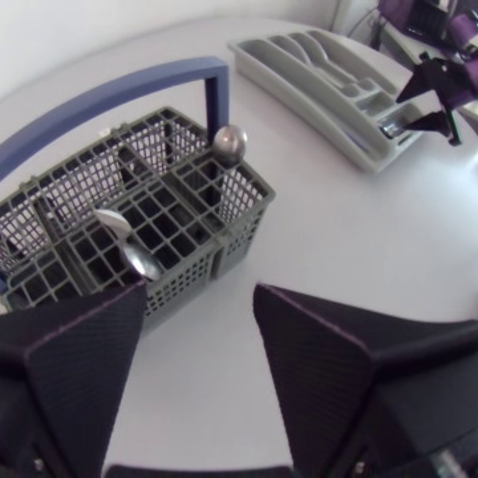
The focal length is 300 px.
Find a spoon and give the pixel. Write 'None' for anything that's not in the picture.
<128, 248>
